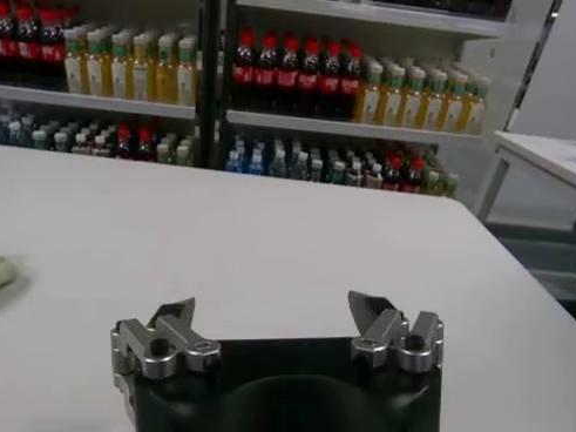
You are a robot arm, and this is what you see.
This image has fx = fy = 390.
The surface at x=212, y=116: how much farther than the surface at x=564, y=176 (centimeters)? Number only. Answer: 25
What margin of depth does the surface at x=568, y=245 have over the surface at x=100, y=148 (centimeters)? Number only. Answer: 107
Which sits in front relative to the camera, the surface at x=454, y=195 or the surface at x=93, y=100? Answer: surface at x=93, y=100
